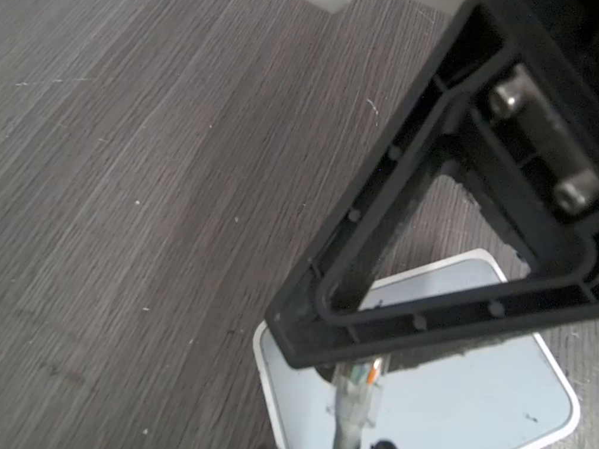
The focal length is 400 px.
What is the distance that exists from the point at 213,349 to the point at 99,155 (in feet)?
0.365

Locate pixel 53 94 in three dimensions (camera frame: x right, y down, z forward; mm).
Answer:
(-130, -64, 223)

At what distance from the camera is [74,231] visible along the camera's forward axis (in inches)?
7.29

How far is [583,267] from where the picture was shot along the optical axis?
0.068m

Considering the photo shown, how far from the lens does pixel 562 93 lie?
0.219 ft

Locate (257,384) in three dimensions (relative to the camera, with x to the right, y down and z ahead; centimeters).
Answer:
(-1.6, 6.0, 15.7)

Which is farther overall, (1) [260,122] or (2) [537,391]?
(1) [260,122]

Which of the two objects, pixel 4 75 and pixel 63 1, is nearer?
pixel 4 75

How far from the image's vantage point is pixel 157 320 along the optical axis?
0.549 ft

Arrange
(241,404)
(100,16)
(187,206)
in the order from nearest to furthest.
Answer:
1. (241,404)
2. (187,206)
3. (100,16)

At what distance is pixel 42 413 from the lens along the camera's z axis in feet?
0.491

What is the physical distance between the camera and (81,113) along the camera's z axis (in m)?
0.218

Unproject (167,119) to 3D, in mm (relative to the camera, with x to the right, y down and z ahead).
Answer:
(-69, -52, 219)

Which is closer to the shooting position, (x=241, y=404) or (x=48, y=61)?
(x=241, y=404)

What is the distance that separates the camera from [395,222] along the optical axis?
9.0 cm

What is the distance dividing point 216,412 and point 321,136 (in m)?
0.137

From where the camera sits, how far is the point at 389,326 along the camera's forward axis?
0.278 feet

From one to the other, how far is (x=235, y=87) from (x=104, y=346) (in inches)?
5.66

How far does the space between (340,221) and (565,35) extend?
0.170 ft

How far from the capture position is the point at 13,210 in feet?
0.621

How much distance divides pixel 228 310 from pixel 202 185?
0.062 m

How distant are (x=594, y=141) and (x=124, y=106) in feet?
0.710

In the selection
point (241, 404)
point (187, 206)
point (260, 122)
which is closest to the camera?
point (241, 404)
